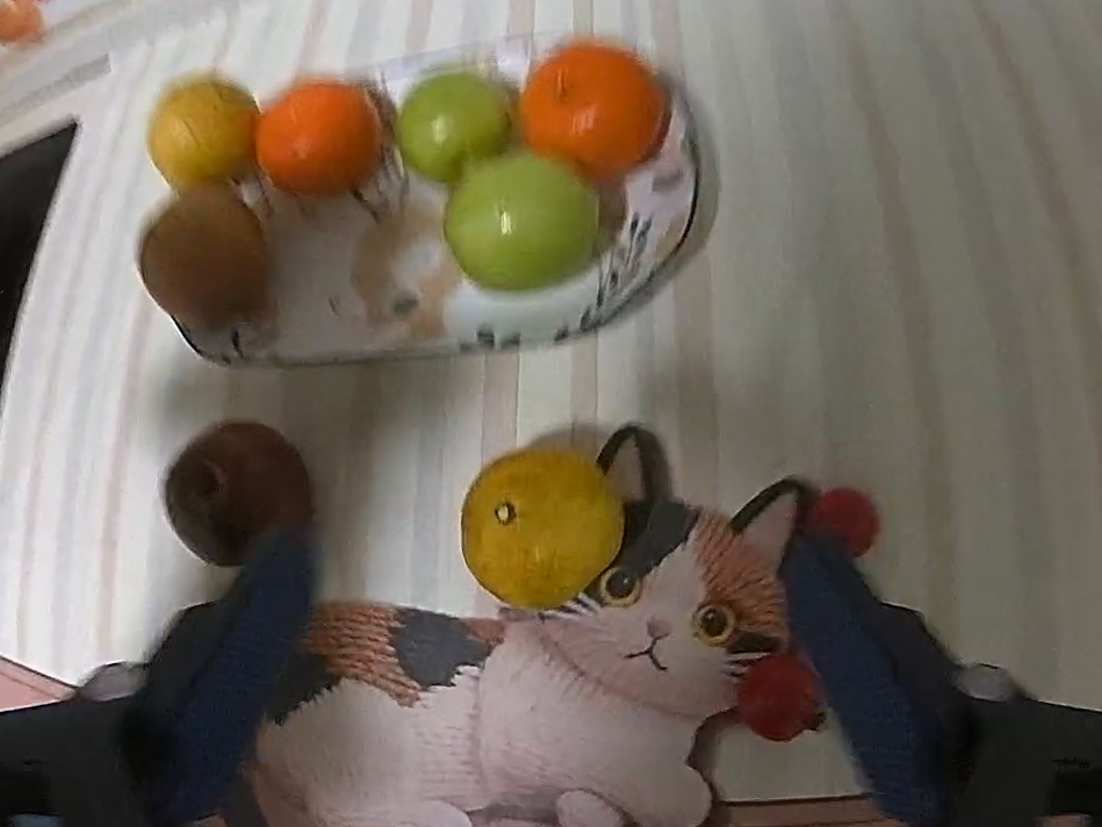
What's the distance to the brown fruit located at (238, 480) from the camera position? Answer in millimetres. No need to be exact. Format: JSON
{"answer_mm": 263}
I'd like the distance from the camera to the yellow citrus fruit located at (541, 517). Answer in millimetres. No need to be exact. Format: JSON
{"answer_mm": 226}
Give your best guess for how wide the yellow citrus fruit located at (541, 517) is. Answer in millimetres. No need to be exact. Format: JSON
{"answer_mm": 56}
